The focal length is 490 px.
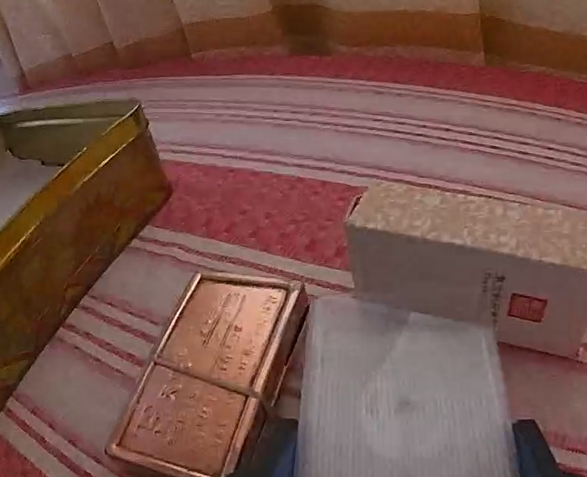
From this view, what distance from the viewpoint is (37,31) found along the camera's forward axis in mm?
478

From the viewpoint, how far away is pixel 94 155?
200 millimetres

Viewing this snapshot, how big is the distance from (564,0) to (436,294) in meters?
0.257

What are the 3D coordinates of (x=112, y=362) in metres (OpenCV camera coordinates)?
(-0.071, 0.044, 0.173)

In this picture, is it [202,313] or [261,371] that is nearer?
[261,371]

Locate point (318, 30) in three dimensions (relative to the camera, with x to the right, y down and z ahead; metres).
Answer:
(0.013, -0.173, 0.376)

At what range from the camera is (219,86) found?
0.364m

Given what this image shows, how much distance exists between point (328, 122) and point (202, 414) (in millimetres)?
197

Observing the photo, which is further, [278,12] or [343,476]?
[278,12]

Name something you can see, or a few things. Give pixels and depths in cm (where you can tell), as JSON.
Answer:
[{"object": "clear plastic box", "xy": [400, 441]}, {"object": "copper tin", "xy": [208, 374], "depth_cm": 13.9}]

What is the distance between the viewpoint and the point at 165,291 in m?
0.196

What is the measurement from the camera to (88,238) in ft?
0.670

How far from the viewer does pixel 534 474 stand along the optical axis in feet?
0.265

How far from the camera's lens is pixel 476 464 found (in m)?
0.094

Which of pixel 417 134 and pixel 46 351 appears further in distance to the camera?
pixel 417 134

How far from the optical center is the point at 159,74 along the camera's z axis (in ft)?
1.390

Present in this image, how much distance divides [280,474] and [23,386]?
137mm

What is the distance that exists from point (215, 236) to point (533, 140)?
17.1 cm
